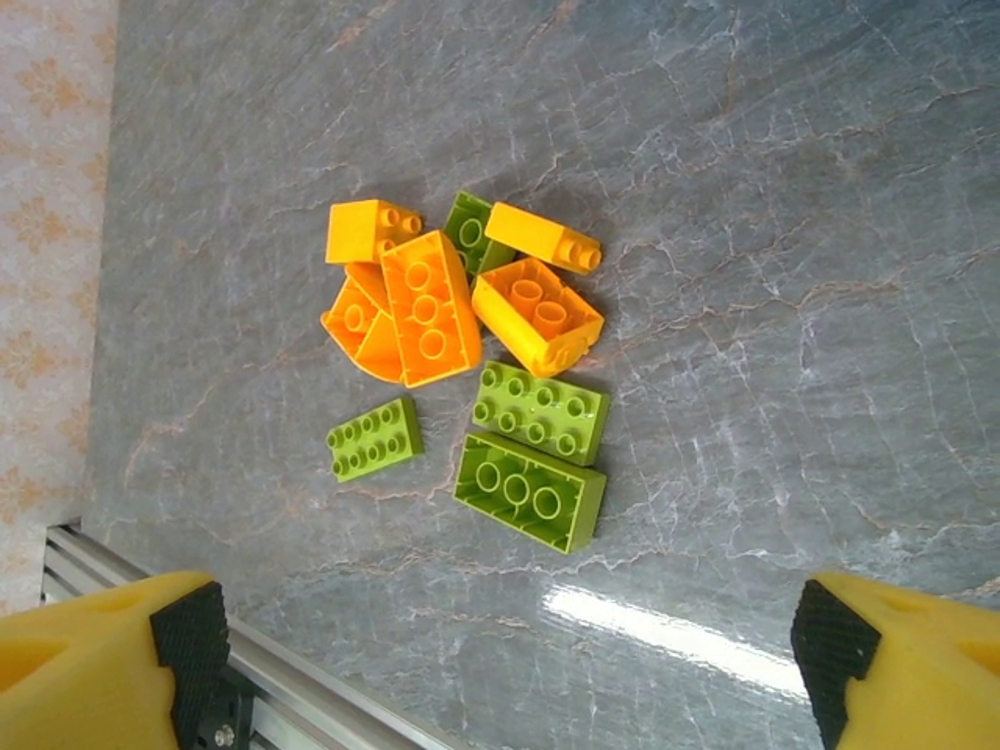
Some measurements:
To reach the orange lego seen at (542, 321), the green brick seen at (380, 438) would have to move horizontally in the image, toward the right.
Vertical direction of the orange lego seen at (542, 321) from the green brick seen at (380, 438) in the frame: up
